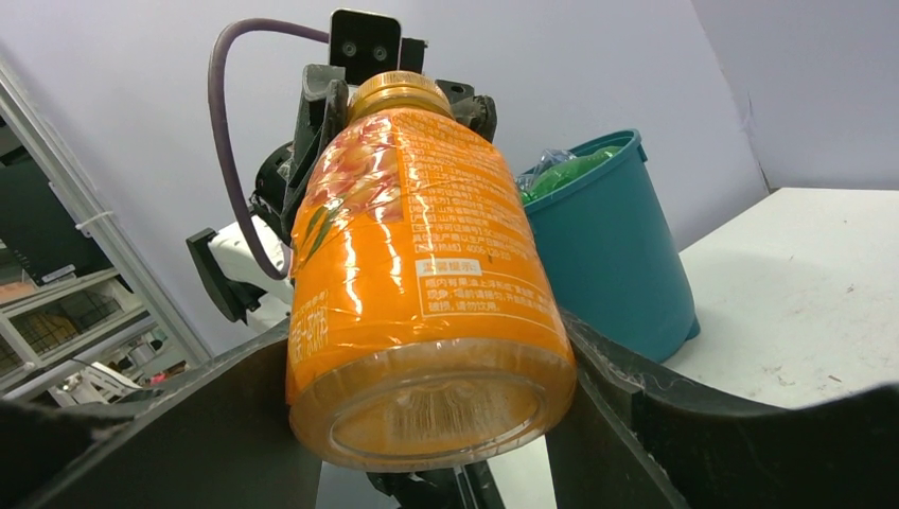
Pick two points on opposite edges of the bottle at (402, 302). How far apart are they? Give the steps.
Real size ≈ 8.7 cm
Edge pixels: (344, 130), (457, 464)
Size in the image = √((457 - 344)² + (464 - 130)²) = 353 px
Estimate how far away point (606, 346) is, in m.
0.103
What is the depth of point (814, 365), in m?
0.464
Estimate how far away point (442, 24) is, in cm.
74.0
